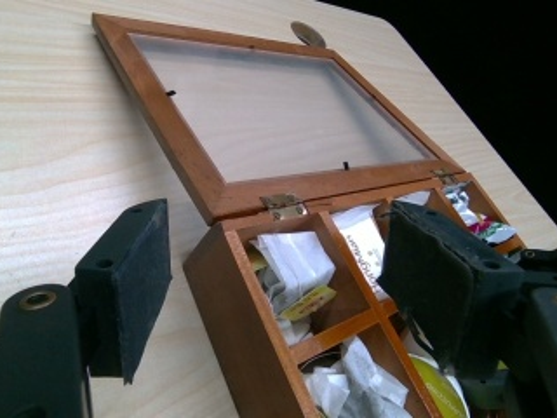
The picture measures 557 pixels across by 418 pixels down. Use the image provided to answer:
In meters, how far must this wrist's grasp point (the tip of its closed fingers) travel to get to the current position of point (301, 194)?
0.101

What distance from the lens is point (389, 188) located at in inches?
10.17

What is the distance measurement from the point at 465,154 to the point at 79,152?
45.2 centimetres

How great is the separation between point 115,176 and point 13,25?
0.423 feet

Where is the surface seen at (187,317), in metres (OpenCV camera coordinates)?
(-0.047, 0.056, 0.190)

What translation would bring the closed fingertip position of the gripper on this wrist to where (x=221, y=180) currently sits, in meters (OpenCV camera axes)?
(-0.029, -0.022, 0.078)

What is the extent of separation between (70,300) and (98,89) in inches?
8.51

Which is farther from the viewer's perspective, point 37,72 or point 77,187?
point 37,72

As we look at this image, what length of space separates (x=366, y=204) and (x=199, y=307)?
0.387ft

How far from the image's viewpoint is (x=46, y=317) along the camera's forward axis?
0.059 metres

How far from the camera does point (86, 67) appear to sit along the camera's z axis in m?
0.243

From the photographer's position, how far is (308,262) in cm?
19.3

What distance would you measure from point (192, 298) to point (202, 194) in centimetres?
5.8

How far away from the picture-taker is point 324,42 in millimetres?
462

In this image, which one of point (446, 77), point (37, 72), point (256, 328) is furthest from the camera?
point (446, 77)

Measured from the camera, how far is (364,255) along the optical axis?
23.3 cm

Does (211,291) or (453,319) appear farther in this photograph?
(211,291)

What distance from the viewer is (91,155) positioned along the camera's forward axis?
21.0 centimetres

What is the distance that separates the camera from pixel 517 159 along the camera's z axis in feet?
2.272

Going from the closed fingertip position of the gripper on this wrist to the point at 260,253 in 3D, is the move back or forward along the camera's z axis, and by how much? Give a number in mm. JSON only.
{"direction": "forward", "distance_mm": 77}

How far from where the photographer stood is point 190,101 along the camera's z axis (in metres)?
0.264

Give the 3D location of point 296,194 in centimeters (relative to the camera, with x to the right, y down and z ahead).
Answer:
(1.0, -0.8, 21.1)

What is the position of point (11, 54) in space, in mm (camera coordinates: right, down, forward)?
(-164, -95, 217)

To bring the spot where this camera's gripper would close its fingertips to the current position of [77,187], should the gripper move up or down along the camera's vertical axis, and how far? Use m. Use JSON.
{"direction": "up", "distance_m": 0.019}

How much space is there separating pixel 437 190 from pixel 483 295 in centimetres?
23.5

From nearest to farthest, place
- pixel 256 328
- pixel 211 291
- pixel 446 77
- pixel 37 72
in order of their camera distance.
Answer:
pixel 256 328, pixel 211 291, pixel 37 72, pixel 446 77
